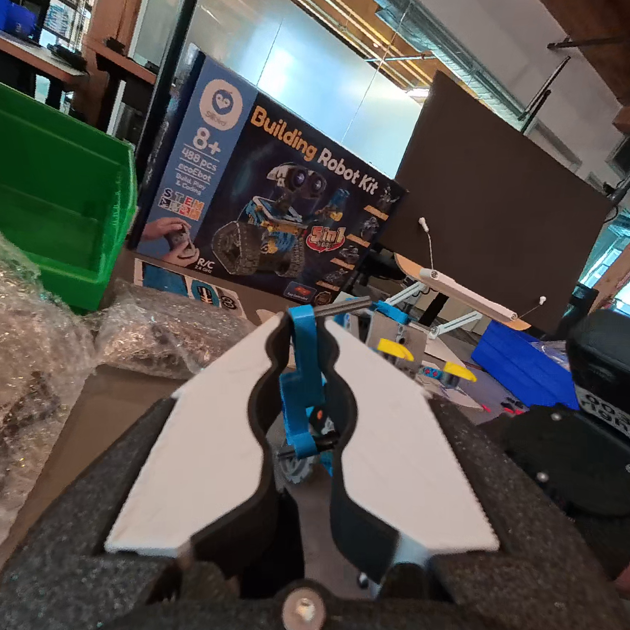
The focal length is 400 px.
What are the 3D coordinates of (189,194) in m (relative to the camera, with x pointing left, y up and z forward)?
(0.147, 0.136, 0.474)

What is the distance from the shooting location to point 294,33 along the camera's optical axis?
3700mm

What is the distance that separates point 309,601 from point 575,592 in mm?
39

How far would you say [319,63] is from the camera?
3.83 m

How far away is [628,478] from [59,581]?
0.25 meters

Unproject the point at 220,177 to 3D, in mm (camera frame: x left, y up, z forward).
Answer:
(112, 156, 478)

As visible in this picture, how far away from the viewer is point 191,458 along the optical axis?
0.07m

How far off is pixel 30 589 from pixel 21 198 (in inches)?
20.64

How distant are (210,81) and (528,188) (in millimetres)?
579

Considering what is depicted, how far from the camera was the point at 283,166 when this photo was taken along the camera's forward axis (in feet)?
1.65

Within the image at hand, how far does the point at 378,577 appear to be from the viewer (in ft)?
0.23

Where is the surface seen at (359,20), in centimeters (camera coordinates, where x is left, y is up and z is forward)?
(-41.2, 274.4, 407.6)

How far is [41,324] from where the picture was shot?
0.22m

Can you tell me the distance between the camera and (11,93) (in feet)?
1.43

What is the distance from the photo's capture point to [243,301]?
524 millimetres

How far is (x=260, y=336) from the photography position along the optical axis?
0.385 feet
